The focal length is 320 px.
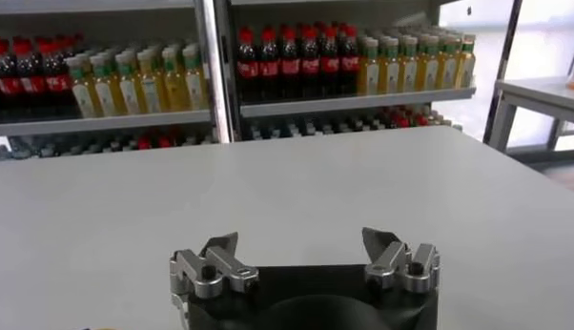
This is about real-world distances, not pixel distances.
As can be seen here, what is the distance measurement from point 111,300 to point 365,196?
12.07 inches

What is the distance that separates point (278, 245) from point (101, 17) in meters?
1.318

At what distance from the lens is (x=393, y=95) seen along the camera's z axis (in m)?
1.131

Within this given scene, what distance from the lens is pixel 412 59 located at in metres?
1.112

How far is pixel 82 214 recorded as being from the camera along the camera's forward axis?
41.2 cm

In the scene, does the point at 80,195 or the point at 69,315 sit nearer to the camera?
the point at 69,315

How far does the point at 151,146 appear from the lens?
3.819 ft

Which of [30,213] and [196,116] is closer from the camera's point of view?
[30,213]

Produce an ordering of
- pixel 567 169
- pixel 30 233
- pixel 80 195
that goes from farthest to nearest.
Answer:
pixel 567 169 > pixel 80 195 > pixel 30 233

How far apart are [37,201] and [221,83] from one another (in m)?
0.604

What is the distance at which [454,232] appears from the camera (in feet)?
1.134

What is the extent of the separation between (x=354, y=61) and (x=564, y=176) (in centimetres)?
180.3

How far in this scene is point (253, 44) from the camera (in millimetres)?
1055

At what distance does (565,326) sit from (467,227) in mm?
126

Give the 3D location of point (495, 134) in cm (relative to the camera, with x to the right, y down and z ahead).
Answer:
(73.2, -10.9, 108.6)

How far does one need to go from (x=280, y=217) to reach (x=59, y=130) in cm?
101.9

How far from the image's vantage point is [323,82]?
1.127 metres

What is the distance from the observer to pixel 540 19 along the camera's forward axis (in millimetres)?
1721

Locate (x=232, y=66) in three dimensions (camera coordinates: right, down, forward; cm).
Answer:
(-17.6, -31.8, 102.7)

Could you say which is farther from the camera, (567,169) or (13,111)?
(567,169)

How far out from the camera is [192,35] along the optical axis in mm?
1303

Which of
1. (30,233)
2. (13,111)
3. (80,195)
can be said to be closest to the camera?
(30,233)

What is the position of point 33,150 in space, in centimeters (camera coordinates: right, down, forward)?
(-93.2, -5.4, 117.8)
